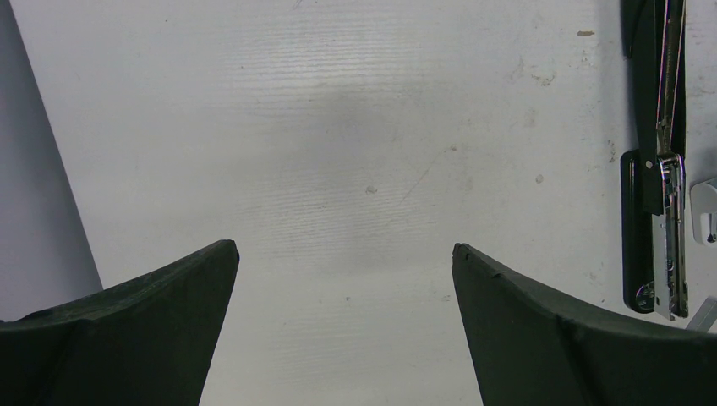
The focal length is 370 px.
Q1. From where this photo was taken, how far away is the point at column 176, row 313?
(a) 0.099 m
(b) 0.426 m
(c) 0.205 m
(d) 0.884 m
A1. a

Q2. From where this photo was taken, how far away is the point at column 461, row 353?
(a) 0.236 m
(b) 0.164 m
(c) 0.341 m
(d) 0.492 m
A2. c

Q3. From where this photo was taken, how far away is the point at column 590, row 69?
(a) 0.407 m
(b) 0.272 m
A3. b

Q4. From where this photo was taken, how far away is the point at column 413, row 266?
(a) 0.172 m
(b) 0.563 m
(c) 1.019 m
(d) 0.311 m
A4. d

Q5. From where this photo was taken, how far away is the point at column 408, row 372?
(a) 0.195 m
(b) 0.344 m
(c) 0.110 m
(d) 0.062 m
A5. b

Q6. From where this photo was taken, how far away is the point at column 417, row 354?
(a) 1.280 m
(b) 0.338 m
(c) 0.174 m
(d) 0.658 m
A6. b

